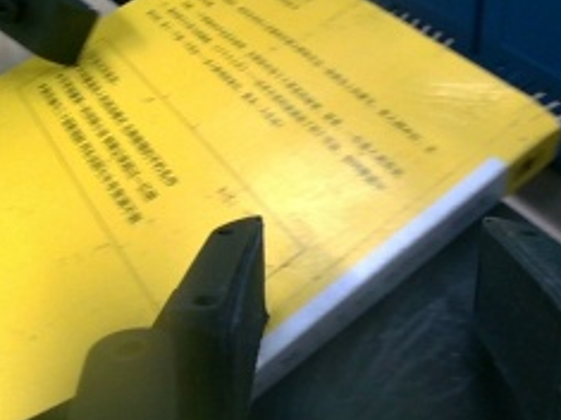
Input: Which is nearer to the camera, would you say: the point at [459, 182] or the point at [514, 387]?
Output: the point at [514, 387]
Input: Need depth of the point at [20, 89] from the camera.
Output: ~0.180 meters
Input: How far into the scene is the point at [550, 249], counting from the camera?
Output: ~0.081 meters
Input: How do the point at [53, 77] and the point at [32, 163] compare, which is closer to the camera?
Output: the point at [32, 163]
Input: What depth does the camera see the point at [251, 115] at?
Output: ~0.146 meters
